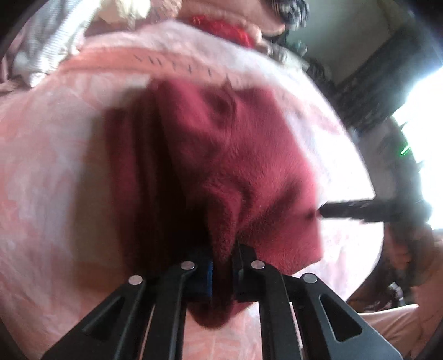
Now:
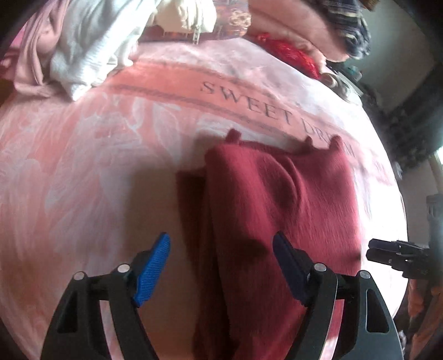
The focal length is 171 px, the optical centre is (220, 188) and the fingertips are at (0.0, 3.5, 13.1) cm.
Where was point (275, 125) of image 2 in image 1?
[197, 77]
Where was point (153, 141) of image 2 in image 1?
[90, 99]
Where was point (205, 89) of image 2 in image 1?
[135, 59]
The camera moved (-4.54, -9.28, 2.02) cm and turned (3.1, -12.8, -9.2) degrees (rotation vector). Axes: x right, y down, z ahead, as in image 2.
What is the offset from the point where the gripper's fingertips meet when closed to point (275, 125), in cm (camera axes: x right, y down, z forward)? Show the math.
Match in image 1: (197, 77)
Lens distortion: too large to triangulate
Depth by eye ≈ 28.0 cm
Right of the camera ≈ 9.8 cm
Down from the camera ≈ -11.3 cm
Offset = (right, down, depth) - fingertips = (9.8, -11.3, 28.0) - (0.0, 3.5, 13.1) = (9.8, -14.8, 14.9) cm
Would the fingertips close on that exact spot? no
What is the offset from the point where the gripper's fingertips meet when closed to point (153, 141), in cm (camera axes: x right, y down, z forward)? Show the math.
Match in image 1: (90, 99)
Lens distortion: too large to triangulate
Depth by eye ≈ 20.2 cm
Right of the camera ≈ -8.7 cm
Down from the camera ≈ -6.0 cm
Offset = (right, down, depth) - fingertips = (-8.7, -6.0, 20.2) - (0.0, 3.5, 13.1) = (-8.7, -9.5, 7.1) cm
Would the fingertips close on that exact spot? no
